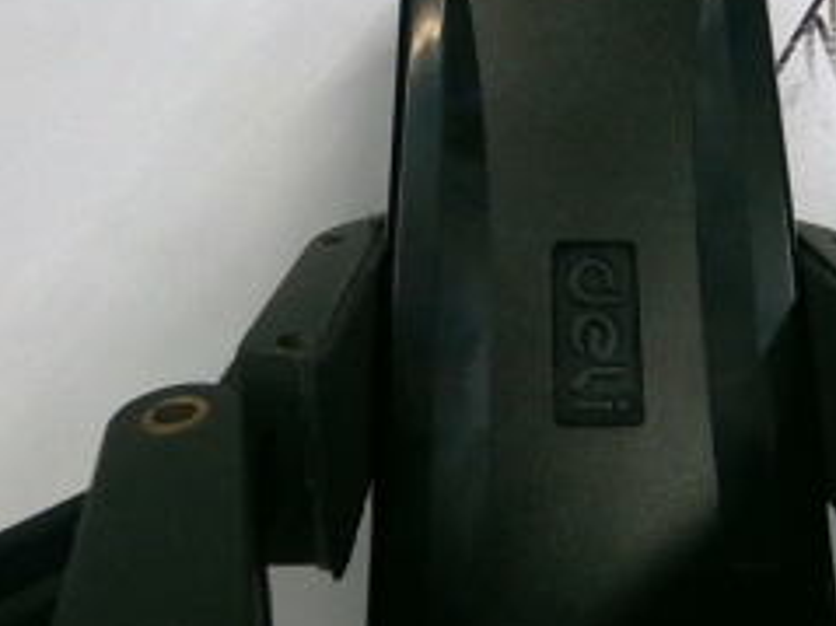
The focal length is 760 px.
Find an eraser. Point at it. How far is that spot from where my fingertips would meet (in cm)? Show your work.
Where the fingertips would meet: at (579, 278), depth ≈ 11.4 cm
Eraser: at (592, 246), depth ≈ 8.2 cm
Ahead = object depth - fingertip depth = 8.2 - 11.4 = -3.2 cm
Right of the fingertips ≈ -0.1 cm
Down from the fingertips ≈ -0.5 cm
Straight-line distance = √(ahead² + right² + down²) = √((-3.2)² + (-0.1)² + (-0.5)²) = 3.2 cm
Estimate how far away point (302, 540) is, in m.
0.070
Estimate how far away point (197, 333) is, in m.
0.133
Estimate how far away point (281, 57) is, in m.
0.148
